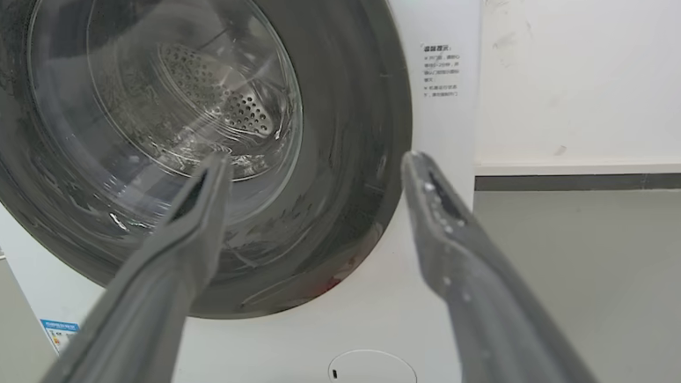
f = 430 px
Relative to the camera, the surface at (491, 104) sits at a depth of 98 cm.
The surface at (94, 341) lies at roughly 7 cm from the camera.
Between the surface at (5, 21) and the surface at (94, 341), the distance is 48 cm.
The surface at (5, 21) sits 39 cm from the camera.
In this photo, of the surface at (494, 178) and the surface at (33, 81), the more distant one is the surface at (494, 178).
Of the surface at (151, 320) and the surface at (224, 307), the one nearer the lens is the surface at (151, 320).
